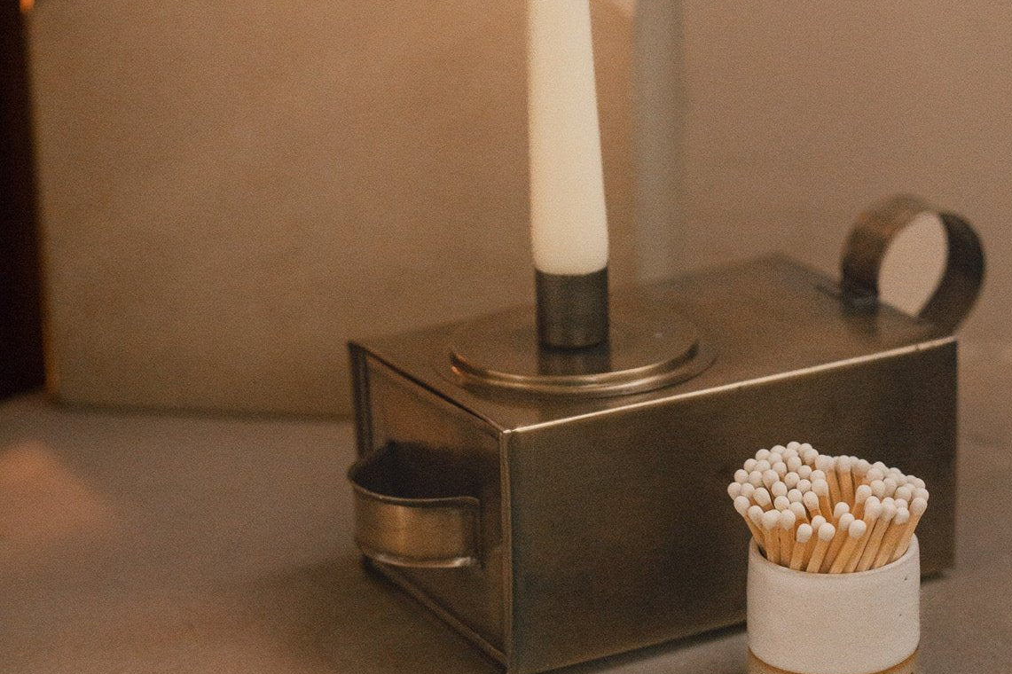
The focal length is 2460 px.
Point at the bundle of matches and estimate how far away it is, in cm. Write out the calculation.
Position in the image: (827, 508)
Edge pixels: (728, 493), (917, 522)
Apparent size = sqrt((917 - 728)^2 + (522 - 493)^2) = 191 px
Physical size ≈ 5.6 cm
Depth = focal length * physical size / apparent size = 2460 * 5.6 / 191 = 72.1 cm
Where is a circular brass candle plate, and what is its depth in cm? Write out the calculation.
Position in the image: (579, 370)
Edge pixels: (451, 357), (712, 356)
Apparent size = sqrt((712 - 451)^2 + (357 - 356)^2) = 261 px
Physical size ≈ 8.3 cm
Depth = focal length * physical size / apparent size = 2460 * 8.3 / 261 = 78.2 cm
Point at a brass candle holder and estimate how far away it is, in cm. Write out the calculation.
Position in the image: (639, 439)
Edge pixels: (359, 541), (974, 298)
Apparent size = sqrt((974 - 359)^2 + (541 - 298)^2) = 661 px
Physical size ≈ 20.7 cm
Depth = focal length * physical size / apparent size = 2460 * 20.7 / 661 = 77.0 cm
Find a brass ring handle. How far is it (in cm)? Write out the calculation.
Position in the image: (882, 237)
Edge pixels: (850, 233), (980, 284)
Apparent size = sqrt((980 - 850)^2 + (284 - 233)^2) = 140 px
Physical size ≈ 4.9 cm
Depth = focal length * physical size / apparent size = 2460 * 4.9 / 140 = 86.1 cm
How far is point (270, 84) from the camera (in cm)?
93.3
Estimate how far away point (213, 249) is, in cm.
95.1
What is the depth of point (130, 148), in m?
0.951
